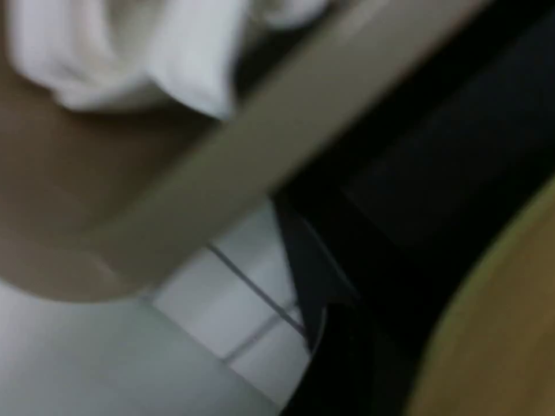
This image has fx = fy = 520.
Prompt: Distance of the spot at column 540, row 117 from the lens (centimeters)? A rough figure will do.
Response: 15 centimeters

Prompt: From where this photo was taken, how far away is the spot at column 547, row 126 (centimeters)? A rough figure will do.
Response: 15 centimeters

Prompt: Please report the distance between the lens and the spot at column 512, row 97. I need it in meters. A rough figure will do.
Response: 0.15 meters

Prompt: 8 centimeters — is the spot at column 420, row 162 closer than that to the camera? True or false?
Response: False

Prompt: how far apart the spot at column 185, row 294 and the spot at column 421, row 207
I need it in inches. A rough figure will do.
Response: 4 inches

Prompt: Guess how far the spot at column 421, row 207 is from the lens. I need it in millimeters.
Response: 167 millimeters

